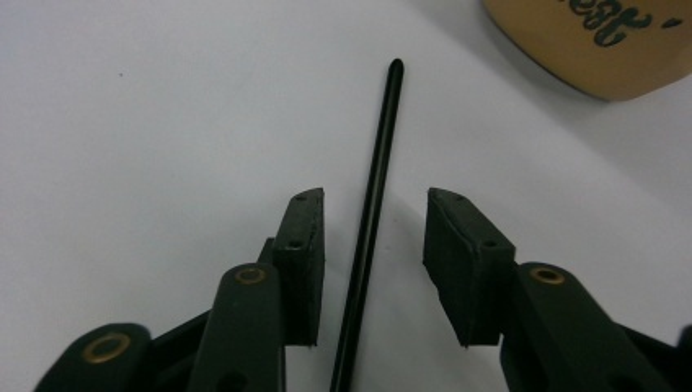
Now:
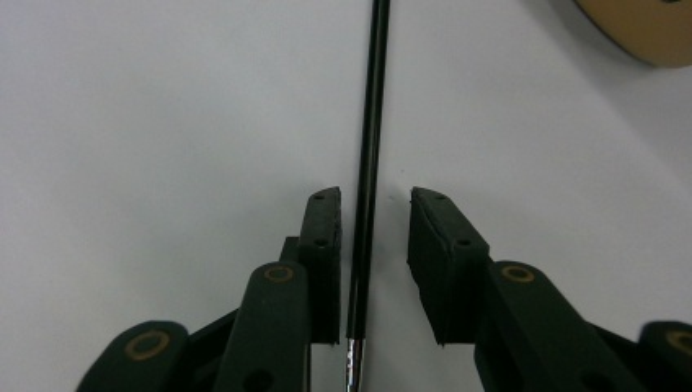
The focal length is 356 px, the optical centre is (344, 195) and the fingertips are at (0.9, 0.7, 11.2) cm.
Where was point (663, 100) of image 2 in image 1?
[623, 129]
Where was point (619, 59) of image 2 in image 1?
[575, 98]
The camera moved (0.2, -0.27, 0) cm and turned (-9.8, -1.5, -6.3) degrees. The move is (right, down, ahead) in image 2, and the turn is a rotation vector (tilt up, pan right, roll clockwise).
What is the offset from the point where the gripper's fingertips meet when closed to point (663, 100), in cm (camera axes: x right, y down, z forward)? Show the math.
In image 1: (623, 129)
Lens distortion: small
Corrected for the turn = (623, 129) rotated by (9.8, 1.5, 6.3) degrees = (660, 96)
Disparity in y = 96 − 100 = -4 px, too small to triangulate
Estimated depth ≈ 12.1 cm
Right of the camera = (x − centre x) × depth / focal length = (663 − 344) × 12.1 / 356 = 10.8 cm
Down from the camera = (y − centre y) × depth / focal length = (100 − 195) × 12.1 / 356 = -3.2 cm
From the fingertips = (right, down, depth) − fingertips = (10.8, -3.2, 12.1) − (0.9, 0.7, 11.2) = (9.9, -3.9, 0.9) cm
Would closing now pinch that exact spot? no
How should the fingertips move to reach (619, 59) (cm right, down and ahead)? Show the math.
In image 1: (575, 98)
Lens distortion: small
Corrected for the turn = (575, 98) rotated by (9.8, 1.5, 6.3) degrees = (616, 56)
Disparity in x = 616 − 619 = -3 px, too small to triangulate
Estimated depth ≈ 12.1 cm
Right of the camera = (x − centre x) × depth / focal length = (619 − 344) × 12.1 / 356 = 9.3 cm
Down from the camera = (y − centre y) × depth / focal length = (59 − 195) × 12.1 / 356 = -4.6 cm
From the fingertips = (right, down, depth) − fingertips = (9.3, -4.6, 12.1) − (0.9, 0.7, 11.2) = (8.4, -5.3, 0.9) cm
Would closing now pinch that exact spot? no
